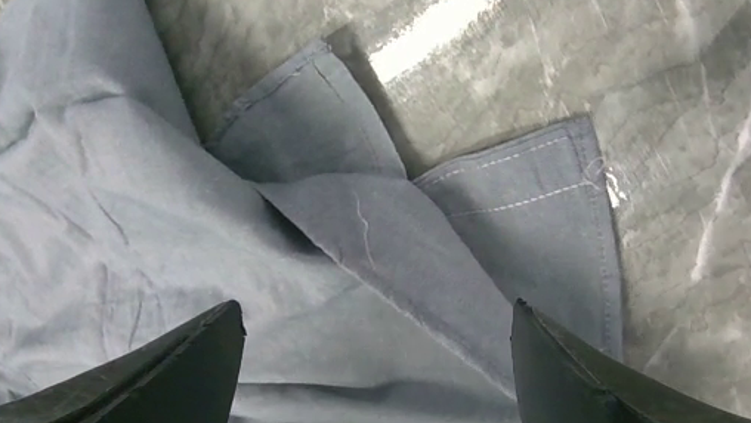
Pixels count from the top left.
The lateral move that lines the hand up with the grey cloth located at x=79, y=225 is 7.8 in left.
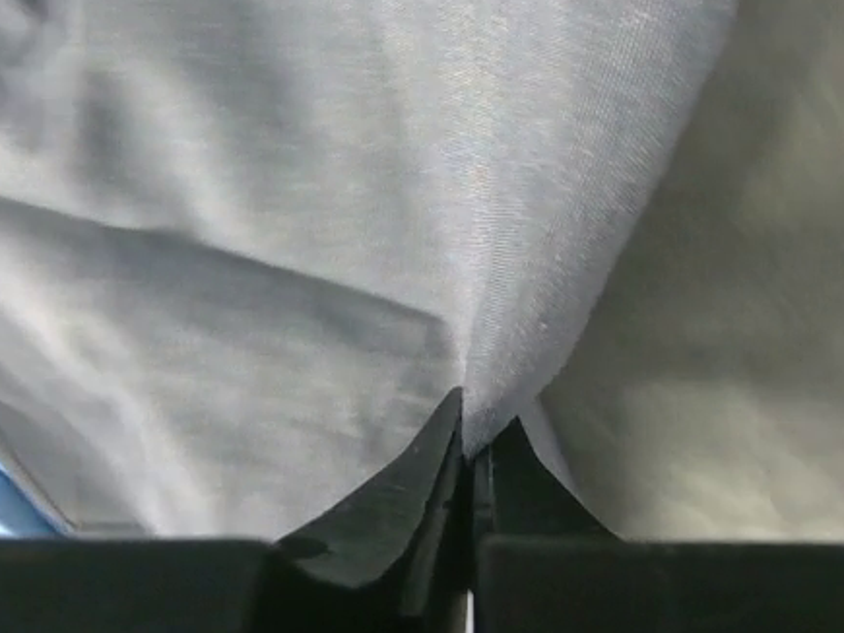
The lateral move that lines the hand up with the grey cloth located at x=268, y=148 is 1.8 in left.
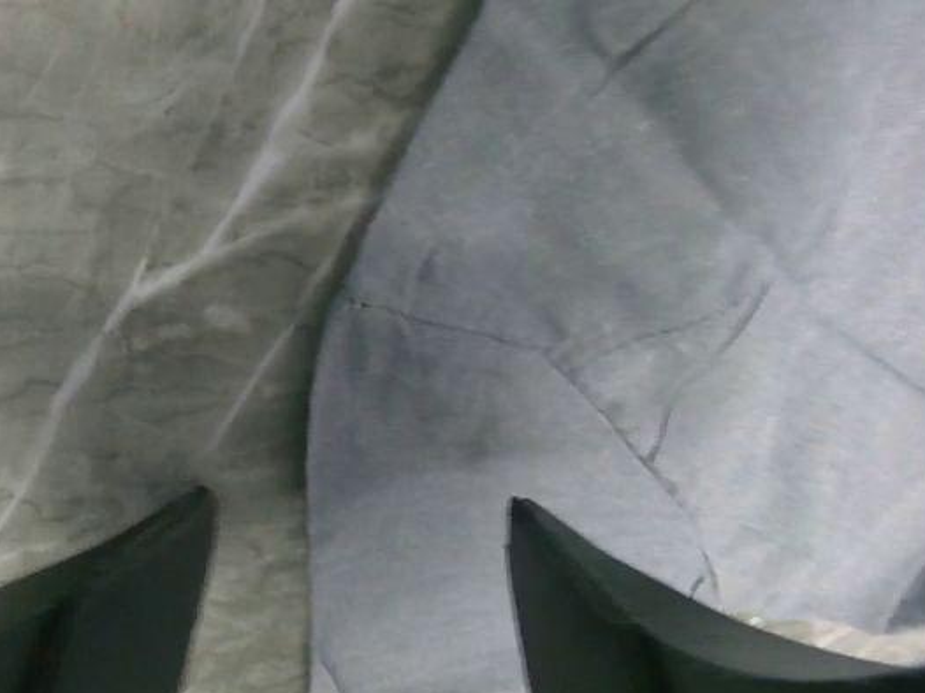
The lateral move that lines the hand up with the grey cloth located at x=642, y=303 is 2.6 in right.
